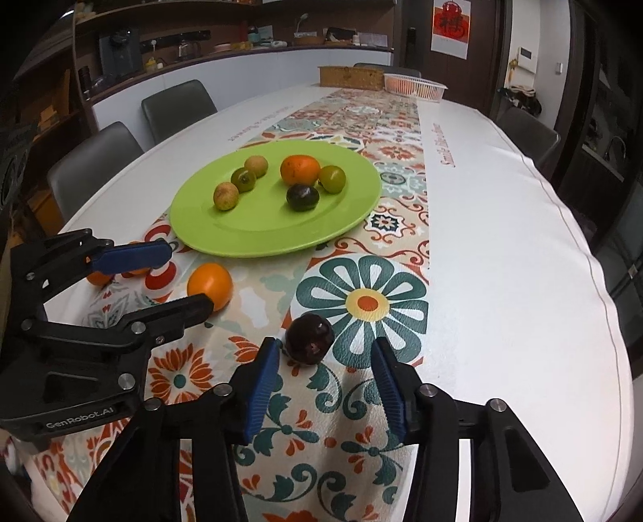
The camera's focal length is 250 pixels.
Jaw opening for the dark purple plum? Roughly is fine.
about 1 inch
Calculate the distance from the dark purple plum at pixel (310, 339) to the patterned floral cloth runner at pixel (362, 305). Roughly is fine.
about 2 inches
